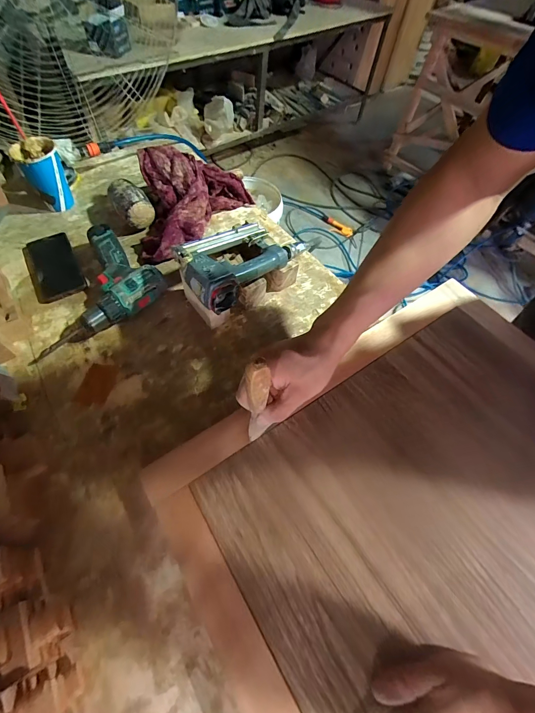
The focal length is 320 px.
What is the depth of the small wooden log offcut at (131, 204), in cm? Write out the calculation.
Opposite edges: (110, 183), (151, 224)
Actual size ~ 12.2 cm
Size in pixels = sqrt((151 - 110)**2 + (224 - 183)**2) = 58 px
Distance from the camera = focal length * actual size / size in pixels = 320 * 12.2 / 58 = 67.3 cm
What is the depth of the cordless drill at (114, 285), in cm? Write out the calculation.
Opposite edges: (93, 225), (33, 365)
Actual size ~ 27.0 cm
Size in pixels = sqrt((93 - 33)**2 + (365 - 225)**2) = 152 px
Distance from the camera = focal length * actual size / size in pixels = 320 * 27.0 / 152 = 56.8 cm
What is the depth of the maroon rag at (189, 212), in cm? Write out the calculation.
Opposite edges: (158, 145), (158, 264)
Actual size ~ 24.1 cm
Size in pixels = 264 - 145 = 119 px
Distance from the camera = focal length * actual size / size in pixels = 320 * 24.1 / 119 = 64.8 cm
